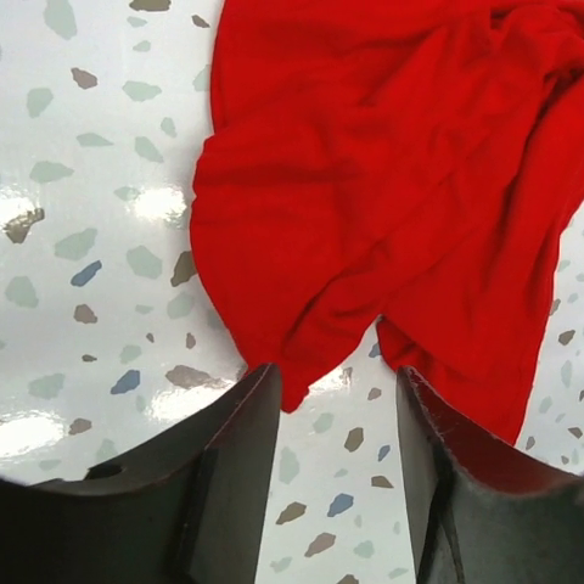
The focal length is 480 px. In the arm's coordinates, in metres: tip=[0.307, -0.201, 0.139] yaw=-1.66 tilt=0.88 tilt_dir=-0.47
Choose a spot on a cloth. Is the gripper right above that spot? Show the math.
Cloth: pixel (399, 161)
Going straight down, the gripper lands at: (255, 333)
Error right in the picture: about 0.082 m
Error up in the picture: about 0.098 m
Picture right, in the arm's axes = (cos(yaw), sin(yaw)) = (cos(-1.66), sin(-1.66)) = (-0.089, -0.996)
Picture up, in the arm's axes = (-sin(yaw), cos(yaw)) = (0.996, -0.089)
Move = error right * picture right + error up * picture up = 0.082 * (-0.089, -0.996) + 0.098 * (0.996, -0.089) = (0.090, -0.090) m
Goal = tip + move = (0.307, -0.201) + (0.090, -0.090) = (0.397, -0.291) m
Length of the move = sqrt(0.090^2 + (-0.090)^2) = 0.127 m
Lined up (within 0.02 m)? 0.127 >= 0.02, so no
